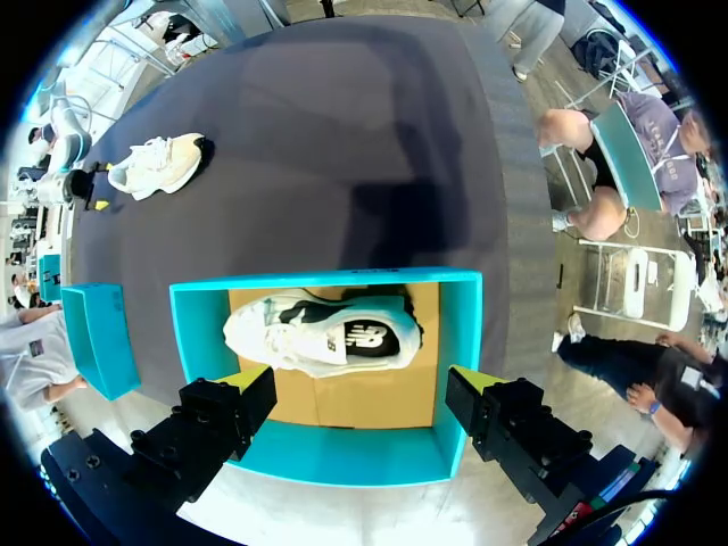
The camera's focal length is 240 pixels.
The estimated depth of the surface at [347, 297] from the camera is 36 centimeters.
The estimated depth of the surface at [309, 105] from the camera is 35 centimeters.
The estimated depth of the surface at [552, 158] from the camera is 101 centimeters.
